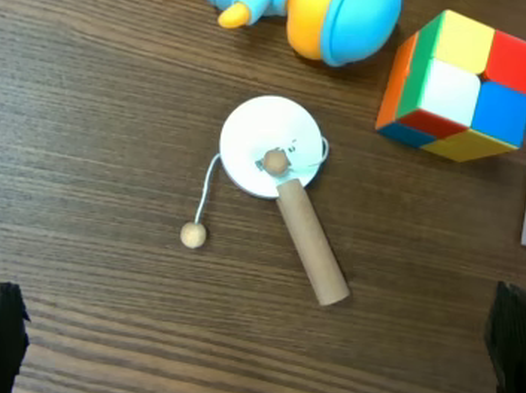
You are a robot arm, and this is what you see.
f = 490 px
Which way should the colour cube at (458, 98) slide to get farther from the centre of the photo, left or right?
Answer: right
Would it be a mistake to describe the wooden handle as being to the left of the colour cube at (458, 98) in this photo?
Answer: no
